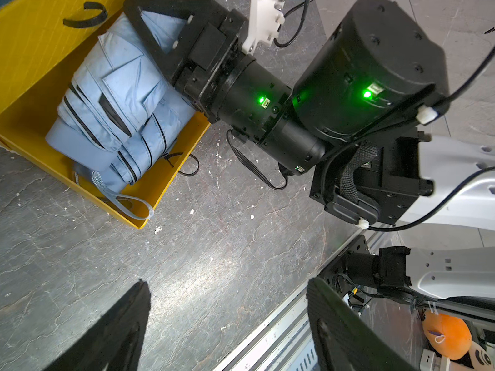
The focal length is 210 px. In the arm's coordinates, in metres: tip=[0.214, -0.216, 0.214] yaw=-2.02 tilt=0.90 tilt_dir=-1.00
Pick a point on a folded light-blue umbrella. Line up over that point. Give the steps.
Folded light-blue umbrella: at (120, 116)
Going straight down, the gripper lands at: (139, 258)
Gap right in the image ≈ -0.046 m
Gap up in the image ≈ 0.117 m
Image right, in the arm's axes = (cos(yaw), sin(yaw)) = (cos(-2.02), sin(-2.02)) = (-0.434, -0.901)
Image up, in the arm's axes = (-sin(yaw), cos(yaw)) = (0.901, -0.434)
Move = gap right · image right + gap up · image up = -0.046 · (-0.434, -0.901) + 0.117 · (0.901, -0.434) = (0.125, -0.009) m
New position = tip + move = (0.214, -0.216) + (0.125, -0.009) = (0.339, -0.225) m
Length of the move = √(0.125² + (-0.009)²) = 0.125 m
Already lined up (within 0.02 m)? 0.125 ≥ 0.02, so no
